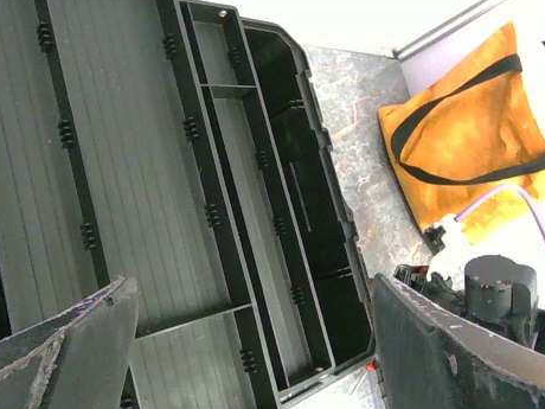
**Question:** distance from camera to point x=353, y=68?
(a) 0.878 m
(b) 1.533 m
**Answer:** (a) 0.878 m

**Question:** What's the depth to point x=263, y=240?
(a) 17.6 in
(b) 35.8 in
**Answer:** (a) 17.6 in

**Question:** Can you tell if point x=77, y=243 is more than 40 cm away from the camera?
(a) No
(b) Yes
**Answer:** (a) No

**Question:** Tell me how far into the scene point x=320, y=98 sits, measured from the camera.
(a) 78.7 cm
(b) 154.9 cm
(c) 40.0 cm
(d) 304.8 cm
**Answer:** (a) 78.7 cm

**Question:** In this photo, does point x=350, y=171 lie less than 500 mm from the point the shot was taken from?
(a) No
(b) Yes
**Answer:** (a) No

